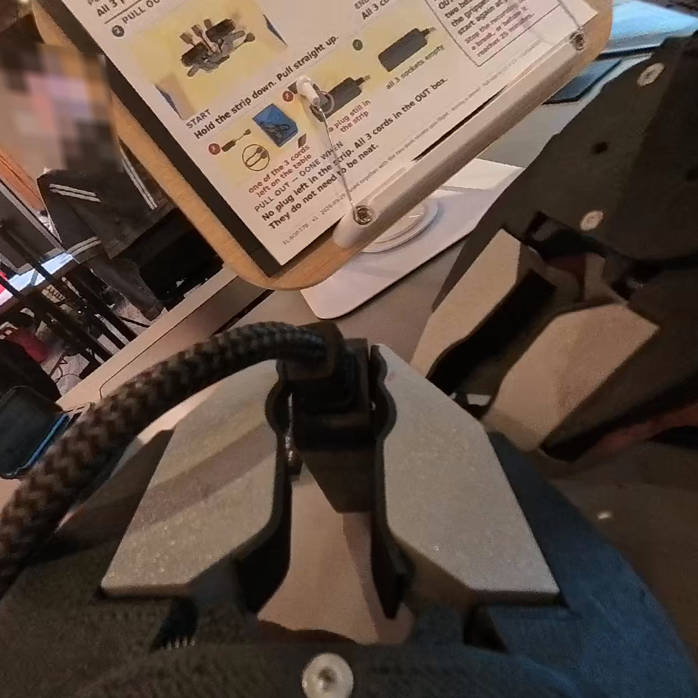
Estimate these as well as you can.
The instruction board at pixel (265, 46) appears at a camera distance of 10.7 in.
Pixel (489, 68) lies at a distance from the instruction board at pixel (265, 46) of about 5.7 in.
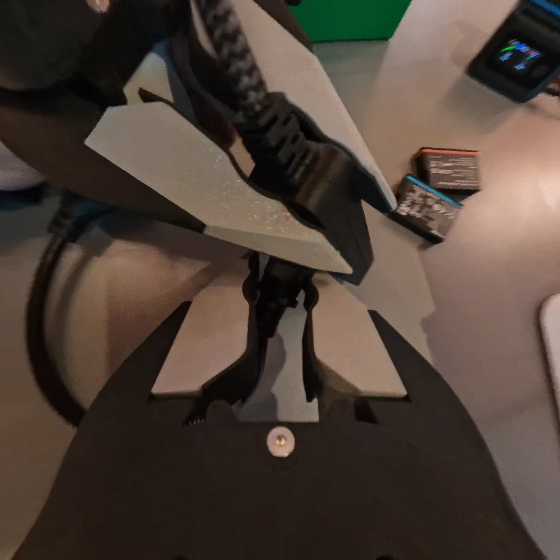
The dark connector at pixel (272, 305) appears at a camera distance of 4.5 in.
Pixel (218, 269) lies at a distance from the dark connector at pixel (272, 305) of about 3.4 in.
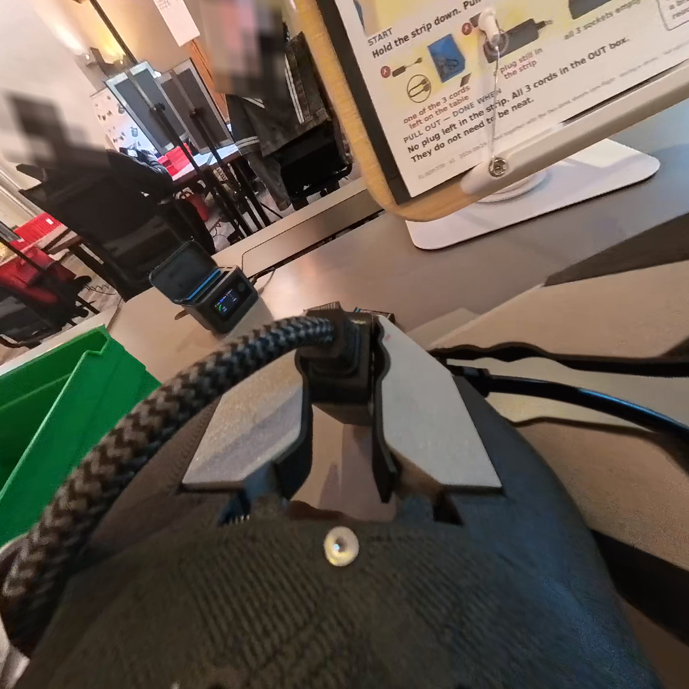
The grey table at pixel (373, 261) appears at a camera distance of 13.5 in.
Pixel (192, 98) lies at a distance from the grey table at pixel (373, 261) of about 60.2 in.
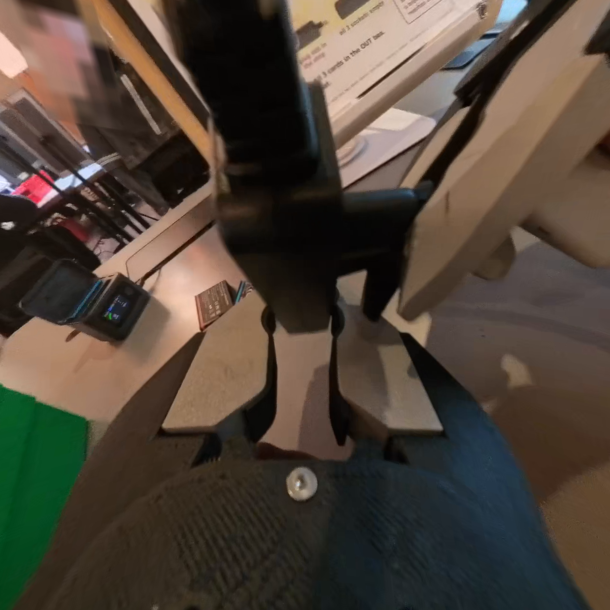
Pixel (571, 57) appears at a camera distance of 2.2 in.
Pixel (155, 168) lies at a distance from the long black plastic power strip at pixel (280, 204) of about 75.1 in.
